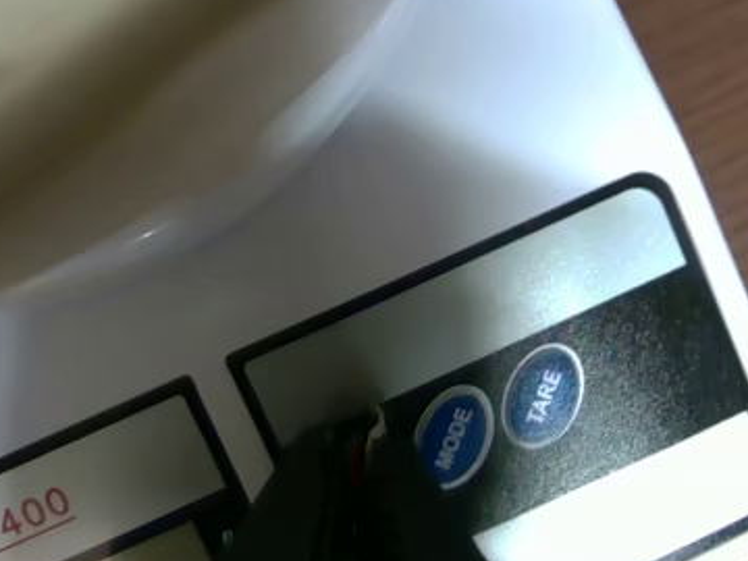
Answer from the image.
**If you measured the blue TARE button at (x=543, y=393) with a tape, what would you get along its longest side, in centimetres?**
Measured end to end, the blue TARE button at (x=543, y=393) is approximately 1.6 centimetres.

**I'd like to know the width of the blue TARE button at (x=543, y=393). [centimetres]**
The blue TARE button at (x=543, y=393) is roughly 1.1 centimetres across.

